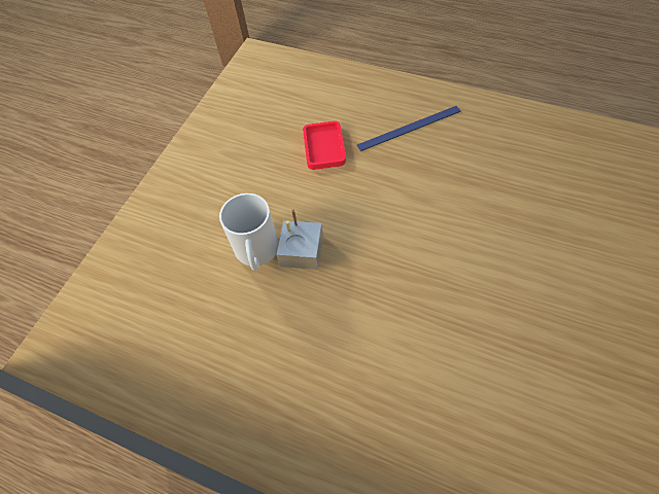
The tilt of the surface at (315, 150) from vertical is 90°.
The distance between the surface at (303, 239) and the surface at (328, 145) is 10 inches.
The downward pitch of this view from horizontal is 59°.
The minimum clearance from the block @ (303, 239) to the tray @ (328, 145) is 6 inches.
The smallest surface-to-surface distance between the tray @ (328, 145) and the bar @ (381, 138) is 1 inch.
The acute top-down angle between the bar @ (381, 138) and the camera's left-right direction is 25°.
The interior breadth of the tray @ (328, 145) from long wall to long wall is 3 inches.
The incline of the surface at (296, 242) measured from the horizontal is 2°.
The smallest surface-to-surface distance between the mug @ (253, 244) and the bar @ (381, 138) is 10 inches.
